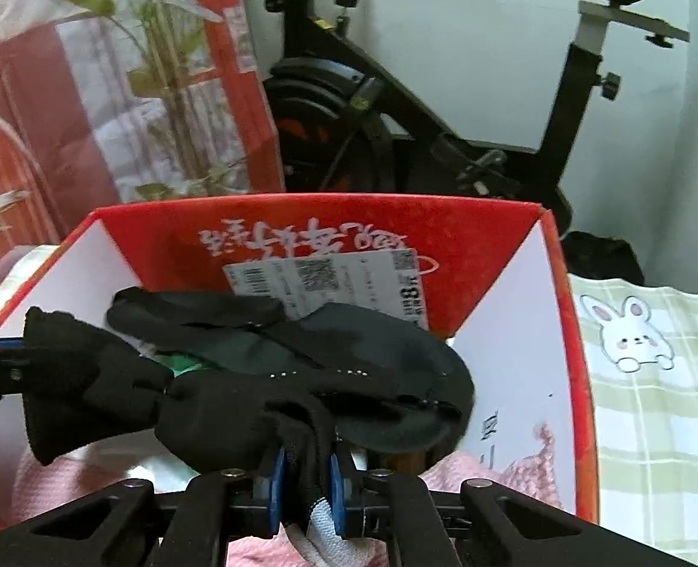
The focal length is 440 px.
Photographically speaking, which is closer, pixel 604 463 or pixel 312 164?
pixel 604 463

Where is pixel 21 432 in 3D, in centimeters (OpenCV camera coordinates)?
(-19.8, 8.4, 20.7)

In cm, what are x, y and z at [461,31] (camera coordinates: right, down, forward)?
(28.6, -63.0, 96.2)

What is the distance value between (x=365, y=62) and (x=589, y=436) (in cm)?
90.4

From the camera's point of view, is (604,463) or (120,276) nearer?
(604,463)

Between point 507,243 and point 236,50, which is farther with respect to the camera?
point 236,50

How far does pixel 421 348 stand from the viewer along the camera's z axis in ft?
0.74

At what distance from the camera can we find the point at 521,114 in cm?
101.7

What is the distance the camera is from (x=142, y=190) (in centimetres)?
71.5

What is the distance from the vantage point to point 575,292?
14.36 inches

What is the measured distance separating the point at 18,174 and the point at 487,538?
27.20 inches

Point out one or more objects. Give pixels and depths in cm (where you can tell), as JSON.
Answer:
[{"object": "white shipping label", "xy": [328, 282], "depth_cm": 28.6}, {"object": "black glove", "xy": [280, 383]}]

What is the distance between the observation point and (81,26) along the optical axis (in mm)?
515

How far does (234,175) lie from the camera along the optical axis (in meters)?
0.89

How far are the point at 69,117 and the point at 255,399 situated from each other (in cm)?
64.0

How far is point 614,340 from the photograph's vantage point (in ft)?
1.03

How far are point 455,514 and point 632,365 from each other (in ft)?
0.94

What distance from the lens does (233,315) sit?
0.855ft
